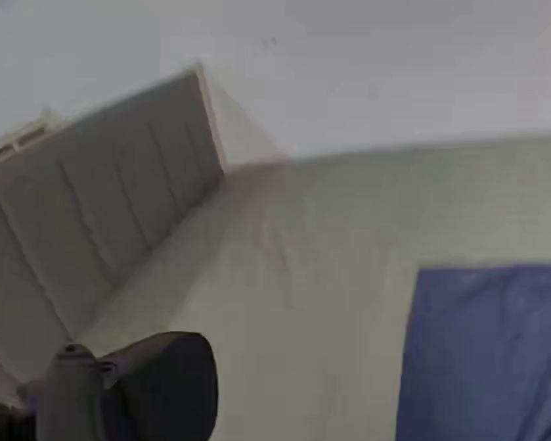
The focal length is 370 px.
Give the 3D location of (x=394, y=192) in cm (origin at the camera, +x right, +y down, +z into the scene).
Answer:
(28.3, -6.5, 86.4)

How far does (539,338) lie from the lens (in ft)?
1.304

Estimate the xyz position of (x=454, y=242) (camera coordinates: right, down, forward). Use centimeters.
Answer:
(32.4, 4.8, 63.3)

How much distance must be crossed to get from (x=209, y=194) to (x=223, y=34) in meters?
0.516

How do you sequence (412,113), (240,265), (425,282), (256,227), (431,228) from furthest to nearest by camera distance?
(412,113) → (256,227) → (240,265) → (431,228) → (425,282)

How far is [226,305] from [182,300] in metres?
0.102

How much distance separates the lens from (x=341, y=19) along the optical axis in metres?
1.001

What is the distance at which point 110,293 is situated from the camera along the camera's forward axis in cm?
80.8

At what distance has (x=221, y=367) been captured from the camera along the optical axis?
0.549m

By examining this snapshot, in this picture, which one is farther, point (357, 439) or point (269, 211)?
point (269, 211)

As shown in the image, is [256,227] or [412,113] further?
[412,113]

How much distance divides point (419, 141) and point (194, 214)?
28.80 inches

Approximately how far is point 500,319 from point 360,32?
90.3cm

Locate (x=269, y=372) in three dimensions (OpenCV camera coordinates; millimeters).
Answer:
(-20, 214, 518)

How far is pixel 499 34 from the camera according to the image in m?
0.859

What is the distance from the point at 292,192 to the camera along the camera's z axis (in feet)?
3.351

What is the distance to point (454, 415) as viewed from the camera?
1.198 ft

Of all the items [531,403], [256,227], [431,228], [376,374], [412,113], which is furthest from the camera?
[412,113]

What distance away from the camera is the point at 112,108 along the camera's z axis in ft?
2.781

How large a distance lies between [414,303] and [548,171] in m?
0.545

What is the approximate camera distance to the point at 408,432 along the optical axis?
14.63 inches

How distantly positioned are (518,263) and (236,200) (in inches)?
29.72

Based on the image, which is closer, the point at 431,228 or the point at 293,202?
the point at 431,228
